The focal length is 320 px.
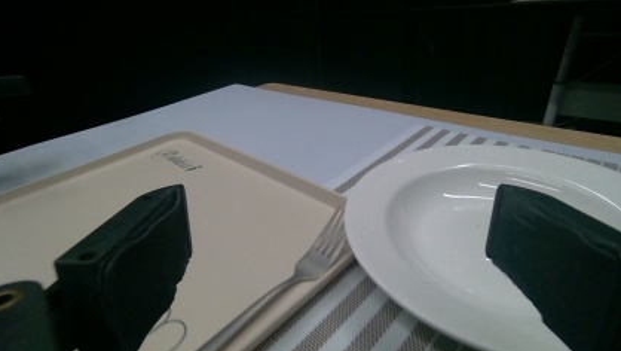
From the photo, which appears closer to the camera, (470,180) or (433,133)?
(470,180)

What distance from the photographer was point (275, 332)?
195 mm

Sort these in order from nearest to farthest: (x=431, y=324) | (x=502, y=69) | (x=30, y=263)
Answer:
1. (x=431, y=324)
2. (x=30, y=263)
3. (x=502, y=69)

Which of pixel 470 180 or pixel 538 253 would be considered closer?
pixel 538 253

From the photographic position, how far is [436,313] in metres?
0.157

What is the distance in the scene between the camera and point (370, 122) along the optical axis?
47.3 centimetres

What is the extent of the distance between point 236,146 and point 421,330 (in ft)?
1.123

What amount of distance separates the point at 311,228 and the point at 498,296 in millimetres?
141

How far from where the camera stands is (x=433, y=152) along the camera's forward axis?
11.83 inches

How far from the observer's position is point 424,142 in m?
0.396

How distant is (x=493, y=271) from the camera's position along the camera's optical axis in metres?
0.209

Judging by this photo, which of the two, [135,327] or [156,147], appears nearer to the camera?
[135,327]

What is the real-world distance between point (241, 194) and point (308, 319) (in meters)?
0.166

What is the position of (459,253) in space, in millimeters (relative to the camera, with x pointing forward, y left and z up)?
(225, -104, -54)

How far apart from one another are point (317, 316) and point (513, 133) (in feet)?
1.185

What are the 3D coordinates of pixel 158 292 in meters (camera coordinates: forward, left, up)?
(0.071, 0.034, -0.026)

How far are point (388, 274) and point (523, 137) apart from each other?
31.2cm

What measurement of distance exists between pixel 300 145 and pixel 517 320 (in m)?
0.317

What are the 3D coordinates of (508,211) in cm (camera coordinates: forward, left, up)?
(8.2, -5.0, -0.9)

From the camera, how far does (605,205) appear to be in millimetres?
222

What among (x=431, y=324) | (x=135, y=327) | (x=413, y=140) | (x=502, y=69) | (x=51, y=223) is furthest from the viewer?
(x=502, y=69)

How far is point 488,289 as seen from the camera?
19.7 centimetres

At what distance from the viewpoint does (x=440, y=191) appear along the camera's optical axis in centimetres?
27.7
